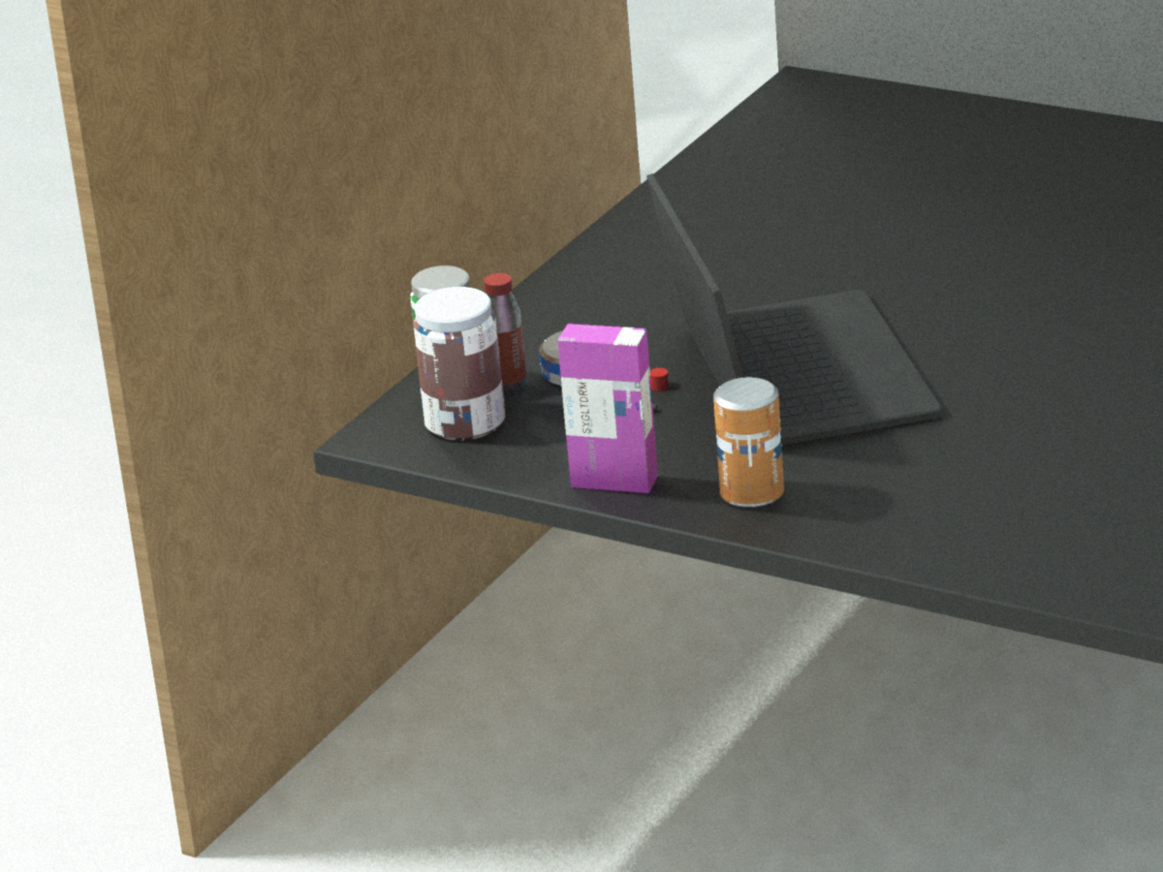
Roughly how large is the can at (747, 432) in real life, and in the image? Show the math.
Real size ≈ 13.5 cm
Edges: (745, 377), (752, 508)
Apparent size = sqrt((752 - 745)^2 + (508 - 377)^2) = 131 px
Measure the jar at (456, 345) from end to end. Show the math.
Real size ≈ 16.3 cm
Edges: (451, 287), (466, 439)
Apparent size = sqrt((466 - 451)^2 + (439 - 287)^2) = 153 px
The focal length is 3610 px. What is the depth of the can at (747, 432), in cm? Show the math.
Distance = focal length * real size / apparent size = 3610 * 13.5 / 131 = 372.0 cm
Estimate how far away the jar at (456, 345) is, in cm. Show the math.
Distance = focal length * real size / apparent size = 3610 * 16.3 / 153 = 384.6 cm
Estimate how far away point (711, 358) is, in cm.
393.5
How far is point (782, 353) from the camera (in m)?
3.981
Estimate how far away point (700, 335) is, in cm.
397.7
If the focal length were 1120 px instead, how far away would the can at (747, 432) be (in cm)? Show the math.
Distance = focal length * real size / apparent size = 1120 * 13.5 / 131 = 115.4 cm
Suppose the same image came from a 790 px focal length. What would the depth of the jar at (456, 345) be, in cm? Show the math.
Distance = focal length * real size / apparent size = 790 * 16.3 / 153 = 84.2 cm
